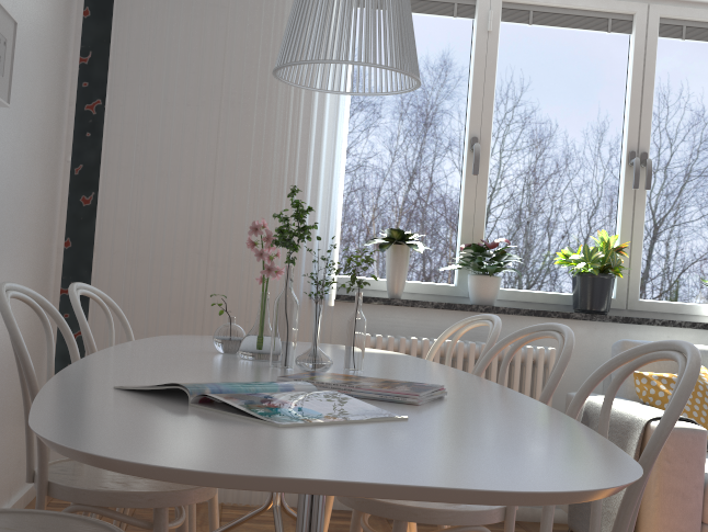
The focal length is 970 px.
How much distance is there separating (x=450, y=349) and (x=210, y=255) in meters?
1.45

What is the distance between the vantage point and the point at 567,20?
15.2ft

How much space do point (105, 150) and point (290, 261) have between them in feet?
7.10

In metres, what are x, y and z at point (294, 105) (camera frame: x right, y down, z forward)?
(-0.26, -0.69, 4.16)

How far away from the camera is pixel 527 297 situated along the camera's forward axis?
15.0 ft

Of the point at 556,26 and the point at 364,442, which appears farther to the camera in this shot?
the point at 556,26

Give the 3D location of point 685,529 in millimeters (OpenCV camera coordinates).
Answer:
(1085, 862, 3229)

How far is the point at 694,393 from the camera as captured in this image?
3.77 meters

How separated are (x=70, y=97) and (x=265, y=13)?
2.99ft

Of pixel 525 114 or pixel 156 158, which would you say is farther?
pixel 525 114

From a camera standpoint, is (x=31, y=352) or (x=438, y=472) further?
(x=31, y=352)

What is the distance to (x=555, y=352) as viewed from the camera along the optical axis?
414cm

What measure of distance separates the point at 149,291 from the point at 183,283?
0.48 feet

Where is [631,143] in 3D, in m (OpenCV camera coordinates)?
(1.31, -0.58, 4.64)

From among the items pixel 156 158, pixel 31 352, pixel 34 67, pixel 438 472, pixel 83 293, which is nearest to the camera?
pixel 438 472

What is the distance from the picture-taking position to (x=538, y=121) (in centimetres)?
464

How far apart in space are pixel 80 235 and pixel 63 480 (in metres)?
2.28

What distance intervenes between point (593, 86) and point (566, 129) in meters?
0.25

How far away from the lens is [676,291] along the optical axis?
4.70 m

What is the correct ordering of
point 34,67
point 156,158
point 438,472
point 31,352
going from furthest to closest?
point 156,158 > point 31,352 > point 34,67 > point 438,472

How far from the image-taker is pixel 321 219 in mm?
4169

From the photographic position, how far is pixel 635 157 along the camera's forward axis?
4.63 m

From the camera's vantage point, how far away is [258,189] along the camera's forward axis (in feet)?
13.7
